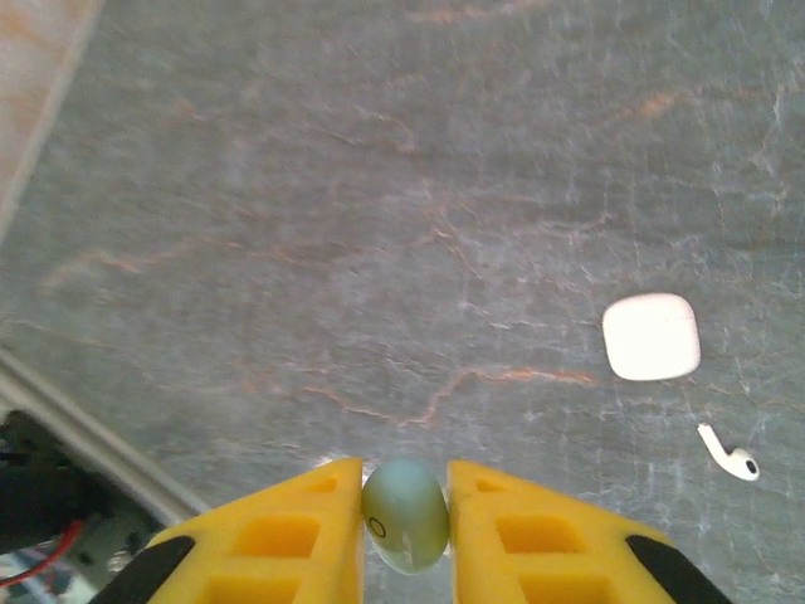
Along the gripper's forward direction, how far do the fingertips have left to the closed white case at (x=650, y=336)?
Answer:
The approach-axis offset between the TCP and the closed white case at (x=650, y=336) is 15.2 centimetres.
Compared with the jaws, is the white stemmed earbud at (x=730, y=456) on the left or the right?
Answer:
From the hand's current position, the white stemmed earbud at (x=730, y=456) is to the right.
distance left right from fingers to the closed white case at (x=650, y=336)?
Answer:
To line the gripper up with the closed white case at (x=650, y=336), it needs to move 12.6 centimetres to the right.
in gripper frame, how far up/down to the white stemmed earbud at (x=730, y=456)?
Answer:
The up/down move of the end effector in its own frame that lines it up with the white stemmed earbud at (x=730, y=456) is 11.0 centimetres down.
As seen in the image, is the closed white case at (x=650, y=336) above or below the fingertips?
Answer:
In the image, the closed white case at (x=650, y=336) is above the fingertips.
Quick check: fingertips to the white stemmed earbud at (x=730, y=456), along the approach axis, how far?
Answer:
The white stemmed earbud at (x=730, y=456) lies ahead of the gripper tips, along the gripper axis, by 12.1 centimetres.
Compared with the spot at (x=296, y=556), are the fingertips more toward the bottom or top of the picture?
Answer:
The fingertips are nearer the top of the picture than the spot at (x=296, y=556).
